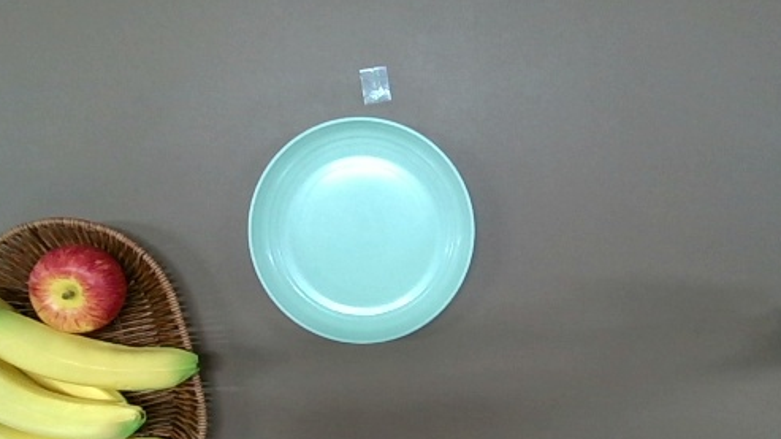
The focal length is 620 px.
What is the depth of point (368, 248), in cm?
55.8
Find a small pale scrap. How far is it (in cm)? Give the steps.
Location: (377, 84)
Opposite edges: (372, 66), (378, 104)
Size in the image = √((378 - 372)² + (104 - 66)²) = 38 px
True size ≈ 3.3 cm
Distance from the camera = focal length × true size / size in the image = 620 × 3.3 / 38 = 53.8 cm
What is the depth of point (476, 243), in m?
0.560
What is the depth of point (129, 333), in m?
0.569
